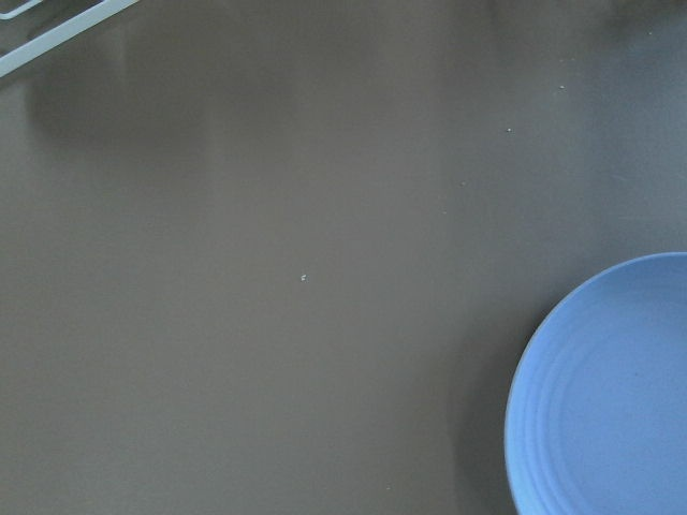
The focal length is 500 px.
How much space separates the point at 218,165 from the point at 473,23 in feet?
0.66

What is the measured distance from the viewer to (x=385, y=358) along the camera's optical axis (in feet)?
1.06

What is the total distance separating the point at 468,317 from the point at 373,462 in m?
0.11

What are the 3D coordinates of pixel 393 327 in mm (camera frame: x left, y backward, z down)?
(-32, -324, 44)

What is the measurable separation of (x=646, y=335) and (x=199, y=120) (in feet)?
1.07

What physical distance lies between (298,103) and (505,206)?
6.08 inches

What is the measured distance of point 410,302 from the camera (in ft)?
1.07

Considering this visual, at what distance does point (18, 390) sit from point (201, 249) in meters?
0.14

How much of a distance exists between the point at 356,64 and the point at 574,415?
0.27 metres

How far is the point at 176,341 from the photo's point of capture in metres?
0.32

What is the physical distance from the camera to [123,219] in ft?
1.07

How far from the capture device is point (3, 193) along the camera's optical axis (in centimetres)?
32.7

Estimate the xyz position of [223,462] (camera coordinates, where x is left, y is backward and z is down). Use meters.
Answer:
(0.076, -0.314, 0.127)

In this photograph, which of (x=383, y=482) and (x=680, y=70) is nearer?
(x=383, y=482)

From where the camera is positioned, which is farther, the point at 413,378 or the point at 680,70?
the point at 680,70

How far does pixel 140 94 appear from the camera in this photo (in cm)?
33.5

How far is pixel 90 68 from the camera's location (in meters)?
0.34

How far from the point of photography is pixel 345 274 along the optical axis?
1.072 ft

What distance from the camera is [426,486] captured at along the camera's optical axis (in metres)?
0.32

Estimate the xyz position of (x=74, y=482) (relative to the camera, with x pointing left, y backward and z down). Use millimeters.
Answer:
(168, -311, 139)
